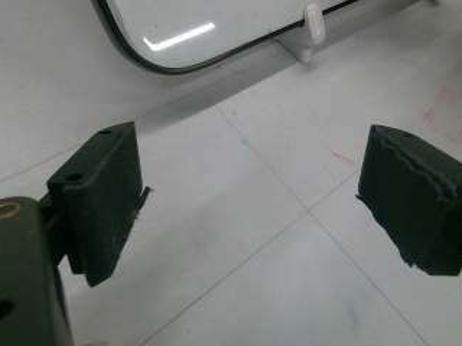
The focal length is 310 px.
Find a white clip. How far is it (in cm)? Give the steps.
Position in the image: (303, 38)
Endpoints: (290, 53), (323, 18)
Apparent size = √((323 - 290)² + (53 - 18)²) = 48 px
Physical size ≈ 3.0 cm
Distance = focal length × physical size / apparent size = 310 × 3.0 / 48 = 19.4 cm
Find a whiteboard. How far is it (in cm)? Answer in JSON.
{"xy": [178, 35], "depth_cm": 14.8}
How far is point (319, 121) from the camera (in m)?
0.190
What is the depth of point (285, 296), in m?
0.137
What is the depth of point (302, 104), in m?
0.194
